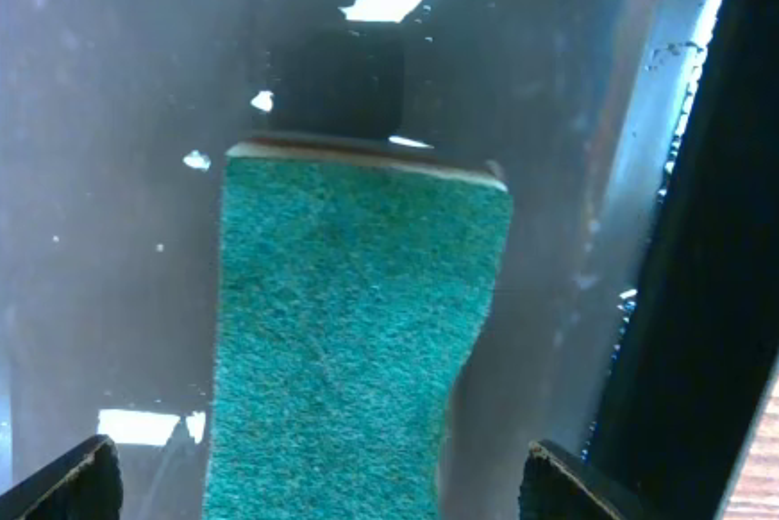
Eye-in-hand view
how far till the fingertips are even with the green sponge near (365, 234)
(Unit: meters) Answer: 0.031
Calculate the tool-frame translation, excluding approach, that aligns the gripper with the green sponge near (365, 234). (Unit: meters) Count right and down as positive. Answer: [0.009, -0.029]
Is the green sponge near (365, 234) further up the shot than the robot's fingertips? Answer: yes
